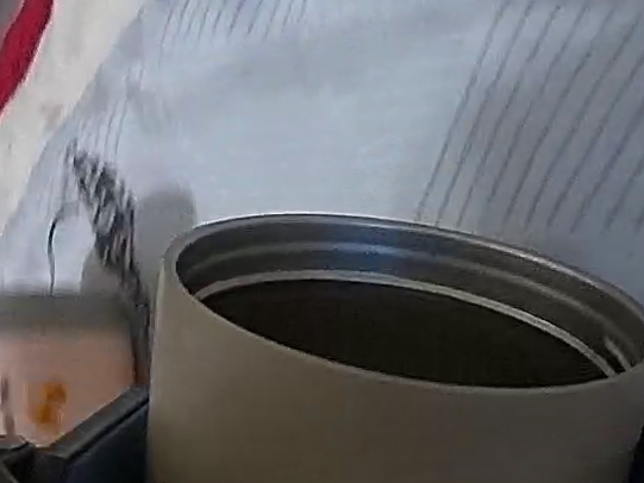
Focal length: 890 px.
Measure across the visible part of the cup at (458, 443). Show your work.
Actual span ≈ 6.4 cm
Edges: (147, 432), (635, 450)
Apparent span = √((635 − 147)² + (450 − 432)²) = 488 px
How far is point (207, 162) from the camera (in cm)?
24.4
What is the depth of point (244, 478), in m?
0.100
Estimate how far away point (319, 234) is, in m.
0.139
